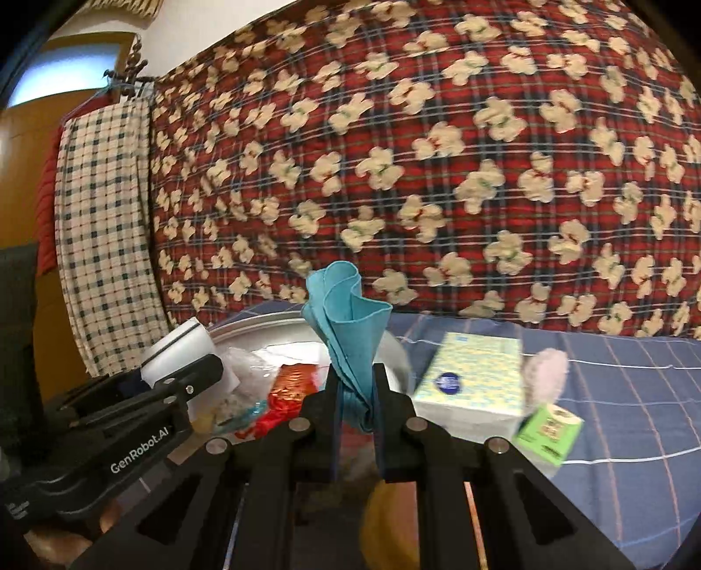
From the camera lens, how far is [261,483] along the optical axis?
0.175 ft

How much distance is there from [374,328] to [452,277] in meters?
0.357

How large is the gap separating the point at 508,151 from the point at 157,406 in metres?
0.456

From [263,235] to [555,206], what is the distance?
0.551 meters

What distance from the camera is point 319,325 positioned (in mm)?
96

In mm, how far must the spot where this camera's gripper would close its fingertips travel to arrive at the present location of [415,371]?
209

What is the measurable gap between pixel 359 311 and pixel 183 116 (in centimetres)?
85.8

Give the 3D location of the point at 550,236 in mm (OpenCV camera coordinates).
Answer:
(302, -100, 323)

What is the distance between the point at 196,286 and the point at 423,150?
73.3 cm

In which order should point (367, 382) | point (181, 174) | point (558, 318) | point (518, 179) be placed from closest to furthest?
point (367, 382)
point (518, 179)
point (558, 318)
point (181, 174)

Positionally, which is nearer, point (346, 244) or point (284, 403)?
point (284, 403)

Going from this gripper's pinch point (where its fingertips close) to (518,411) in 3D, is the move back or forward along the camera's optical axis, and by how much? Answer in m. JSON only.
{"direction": "forward", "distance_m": 0.038}

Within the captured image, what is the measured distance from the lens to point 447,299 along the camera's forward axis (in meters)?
0.438

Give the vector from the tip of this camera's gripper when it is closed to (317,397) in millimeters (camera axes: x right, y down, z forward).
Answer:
(-14, -2, -35)

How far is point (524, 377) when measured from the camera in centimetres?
20.1

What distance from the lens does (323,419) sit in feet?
0.271

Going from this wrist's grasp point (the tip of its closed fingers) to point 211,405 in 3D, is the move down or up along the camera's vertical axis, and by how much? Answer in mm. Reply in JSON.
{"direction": "down", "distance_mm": 41}

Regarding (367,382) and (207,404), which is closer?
(367,382)

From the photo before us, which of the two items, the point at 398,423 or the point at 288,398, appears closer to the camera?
the point at 398,423

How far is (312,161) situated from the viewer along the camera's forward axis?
0.432m

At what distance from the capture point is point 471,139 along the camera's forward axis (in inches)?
12.38

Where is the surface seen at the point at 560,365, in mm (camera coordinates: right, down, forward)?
(199, 61, 198)

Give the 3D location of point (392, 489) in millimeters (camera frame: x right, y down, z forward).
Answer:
(22, 107, 126)

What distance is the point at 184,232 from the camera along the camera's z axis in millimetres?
686

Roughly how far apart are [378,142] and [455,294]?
10.99 inches

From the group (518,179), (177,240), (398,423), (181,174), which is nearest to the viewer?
(398,423)

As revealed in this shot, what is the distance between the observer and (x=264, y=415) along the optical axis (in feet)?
0.708
